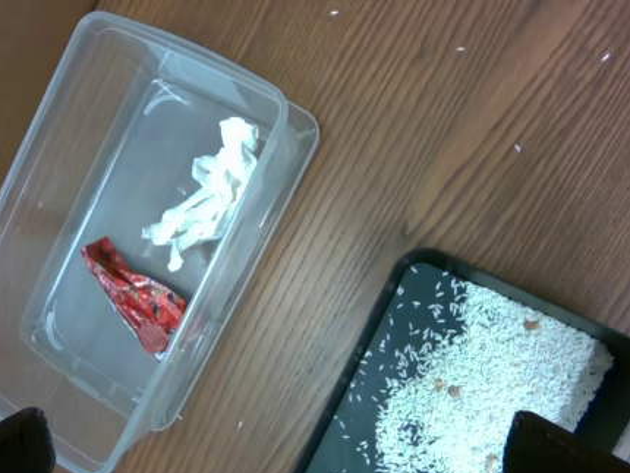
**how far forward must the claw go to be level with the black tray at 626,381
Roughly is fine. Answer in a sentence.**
Looking down the gripper's axis, the fingertips are behind the black tray at 626,381 by 0.20 m.

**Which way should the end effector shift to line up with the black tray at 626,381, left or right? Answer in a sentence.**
Compared with the jaws, the black tray at 626,381 is off to the right.

